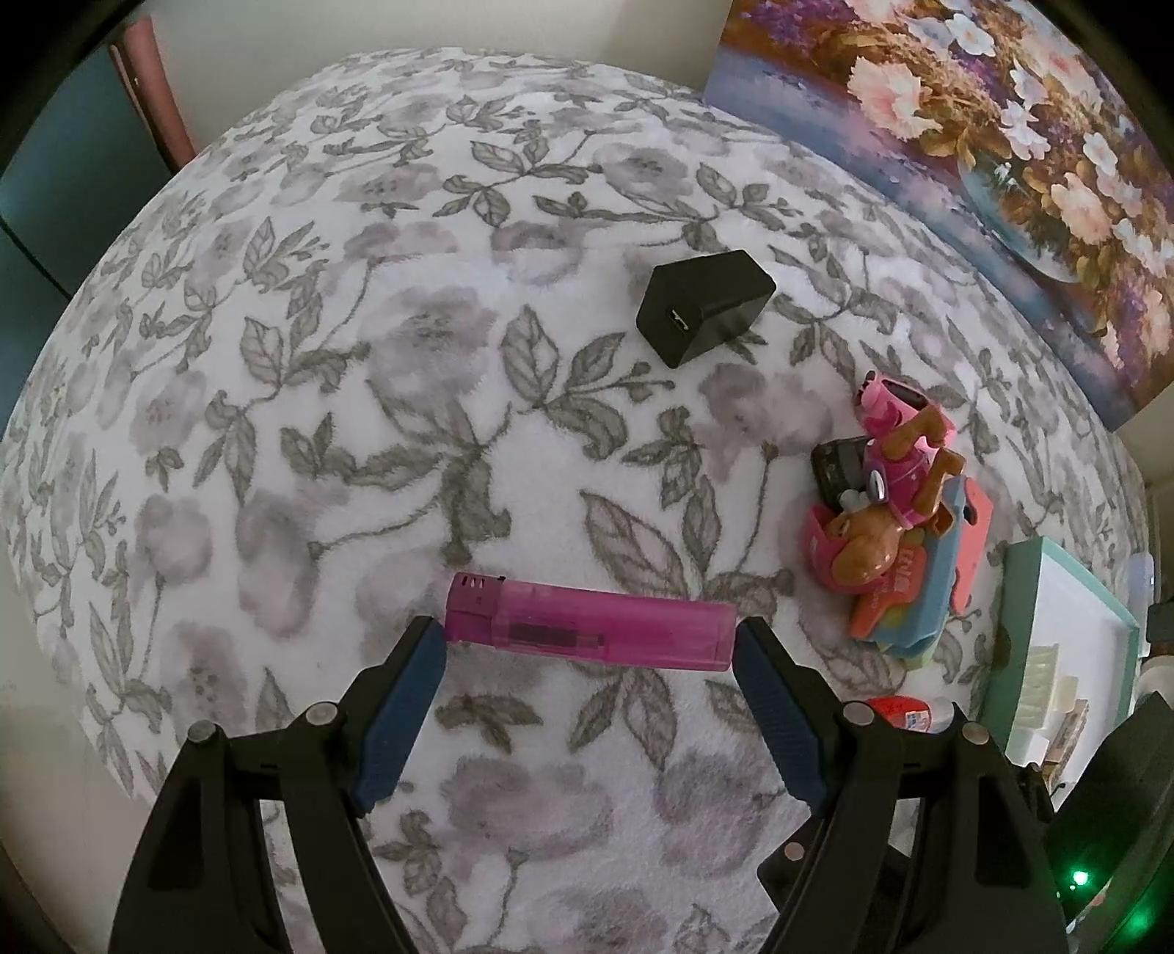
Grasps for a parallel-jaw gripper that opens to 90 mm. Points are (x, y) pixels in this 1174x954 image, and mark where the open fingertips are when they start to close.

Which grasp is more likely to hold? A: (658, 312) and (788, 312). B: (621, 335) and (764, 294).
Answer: B

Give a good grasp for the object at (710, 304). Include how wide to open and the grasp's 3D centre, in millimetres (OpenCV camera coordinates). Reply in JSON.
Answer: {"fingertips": [[627, 308], [768, 324]], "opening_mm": 68, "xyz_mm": [53, -86, 188]}

